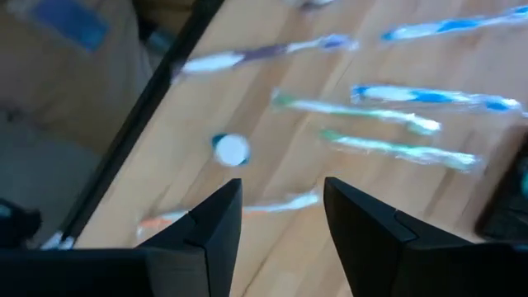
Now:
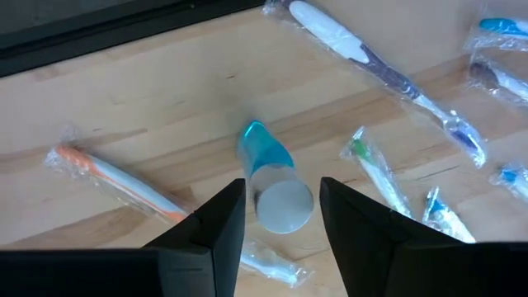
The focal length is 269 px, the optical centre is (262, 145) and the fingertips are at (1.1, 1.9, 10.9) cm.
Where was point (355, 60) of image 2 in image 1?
[239, 61]
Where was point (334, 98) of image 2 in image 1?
[247, 88]
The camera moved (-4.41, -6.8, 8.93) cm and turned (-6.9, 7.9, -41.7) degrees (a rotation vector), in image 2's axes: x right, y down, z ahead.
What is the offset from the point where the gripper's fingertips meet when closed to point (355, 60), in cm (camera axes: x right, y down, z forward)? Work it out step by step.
Match in image 1: (239, 61)
Lens distortion: small
With the camera's turn undone = (239, 61) rotated by (6.9, -7.9, 41.7) degrees = (280, 19)
Disparity in x = 280 - 355 = -75 px
Pixels from centre = 280 - 262 = 18 px
Depth = (focal length · move right - pixels from centre · move ahead) / disparity = (269 · (-4.41) - 18 · 8.93) / (-75) = (-1186.29 - 160.74) / (-75) = -1347.03 / (-75) = 18.0 cm
Right of the camera = (x - centre x) · depth / focal length = (355 - 262) · 18.0 / 269 = 6.2 cm
Down from the camera = (y - centre y) · depth / focal length = (60 - 145) · 18.0 / 269 = -5.7 cm
Offset = (right, down, depth) - fingertips = (6.2, -5.7, 18.0) - (1.1, 1.9, 10.9) = (5.1, -7.6, 7.1) cm
Between the fingers? no
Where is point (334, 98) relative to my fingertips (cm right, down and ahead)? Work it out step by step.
Match in image 1: (247, 88)
Lens distortion: small
With the camera's turn undone = (247, 88) rotated by (6.9, -7.9, 41.7) degrees = (267, 47)
Disparity in x = 267 - 334 = -67 px
Pixels from centre = 267 - 262 = 5 px
Depth = (focal length · move right - pixels from centre · move ahead) / disparity = (269 · (-4.41) - 5 · 8.93) / (-67) = (-1186.29 - 44.65) / (-67) = -1230.94 / (-67) = 18.4 cm
Right of the camera = (x - centre x) · depth / focal length = (334 - 262) · 18.4 / 269 = 4.9 cm
Down from the camera = (y - centre y) · depth / focal length = (98 - 145) · 18.4 / 269 = -3.2 cm
Offset = (right, down, depth) - fingertips = (4.9, -3.2, 18.4) - (1.1, 1.9, 10.9) = (3.8, -5.1, 7.5) cm
Between the fingers? no
